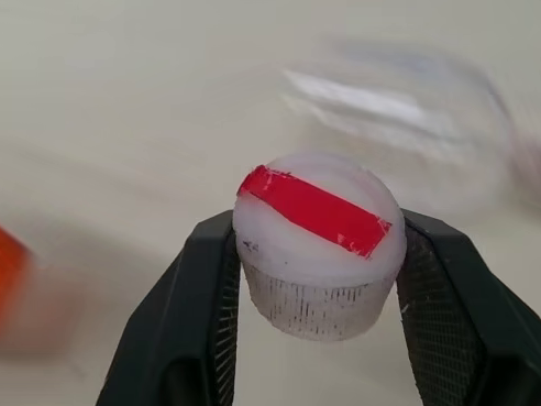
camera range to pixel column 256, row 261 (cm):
7.7
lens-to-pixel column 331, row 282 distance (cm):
7.3
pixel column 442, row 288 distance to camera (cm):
6.8
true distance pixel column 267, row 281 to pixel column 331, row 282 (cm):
1.2
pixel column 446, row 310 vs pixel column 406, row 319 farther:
pixel column 406, row 319
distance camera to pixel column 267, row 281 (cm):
7.7
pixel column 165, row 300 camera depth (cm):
6.7
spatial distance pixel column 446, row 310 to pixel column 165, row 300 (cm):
4.4
